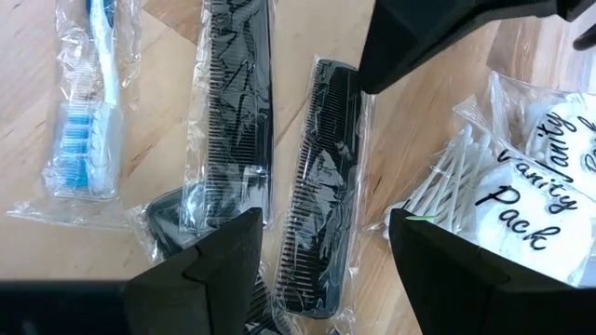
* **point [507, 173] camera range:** 144 mm
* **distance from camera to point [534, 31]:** 235 mm
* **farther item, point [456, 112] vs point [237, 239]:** point [456, 112]
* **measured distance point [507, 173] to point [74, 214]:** 189 mm
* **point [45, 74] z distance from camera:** 124 mm
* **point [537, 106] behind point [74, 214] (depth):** 72 mm
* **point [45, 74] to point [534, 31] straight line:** 318 mm
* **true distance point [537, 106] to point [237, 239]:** 205 mm
